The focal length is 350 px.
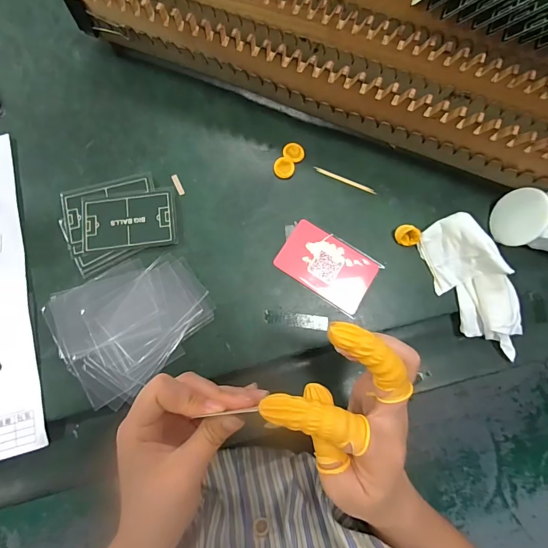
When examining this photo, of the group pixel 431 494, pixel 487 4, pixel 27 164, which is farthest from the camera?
pixel 431 494

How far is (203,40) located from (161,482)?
339mm

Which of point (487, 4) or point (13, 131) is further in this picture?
point (13, 131)

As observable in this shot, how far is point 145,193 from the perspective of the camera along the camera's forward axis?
0.329 meters

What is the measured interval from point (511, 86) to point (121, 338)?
0.397 meters

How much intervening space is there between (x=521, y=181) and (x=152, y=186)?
0.336m

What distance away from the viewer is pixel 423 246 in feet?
1.119

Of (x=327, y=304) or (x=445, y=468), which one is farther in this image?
(x=445, y=468)

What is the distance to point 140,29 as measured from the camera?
1.010 ft

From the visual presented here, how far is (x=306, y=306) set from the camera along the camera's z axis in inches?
12.97

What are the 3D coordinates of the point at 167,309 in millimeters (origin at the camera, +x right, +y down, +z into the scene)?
(-95, 31, 314)

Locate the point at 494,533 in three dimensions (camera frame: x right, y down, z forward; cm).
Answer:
(58.7, 69.3, 105.3)

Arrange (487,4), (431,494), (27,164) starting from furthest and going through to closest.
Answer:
1. (431,494)
2. (27,164)
3. (487,4)

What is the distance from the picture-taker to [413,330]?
0.341 meters

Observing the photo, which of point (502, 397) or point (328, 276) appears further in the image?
point (502, 397)

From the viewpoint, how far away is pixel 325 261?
0.336 meters

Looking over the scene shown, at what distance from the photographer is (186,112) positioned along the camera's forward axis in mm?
355

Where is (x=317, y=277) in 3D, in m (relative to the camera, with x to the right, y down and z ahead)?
(0.039, 0.001, 0.335)

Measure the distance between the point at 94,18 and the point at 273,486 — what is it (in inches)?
18.07

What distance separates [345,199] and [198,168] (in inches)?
5.84

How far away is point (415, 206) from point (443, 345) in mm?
133

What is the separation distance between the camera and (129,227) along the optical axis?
32.3 cm

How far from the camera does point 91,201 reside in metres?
0.323
